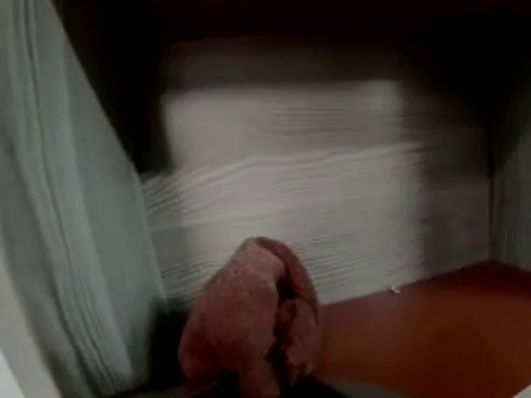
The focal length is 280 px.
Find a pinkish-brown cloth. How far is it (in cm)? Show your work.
Position in the image: (252, 326)
Edges: (235, 377), (293, 252)
Span in pixels = √((293 − 235)² + (377 − 252)²) = 138 px
True span ≈ 5.1 cm
Distance from the camera = focal length × true span / span in pixels = 280 × 5.1 / 138 = 10.3 cm
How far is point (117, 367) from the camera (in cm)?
9.4
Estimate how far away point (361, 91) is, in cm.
18.5
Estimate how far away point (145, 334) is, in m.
0.132
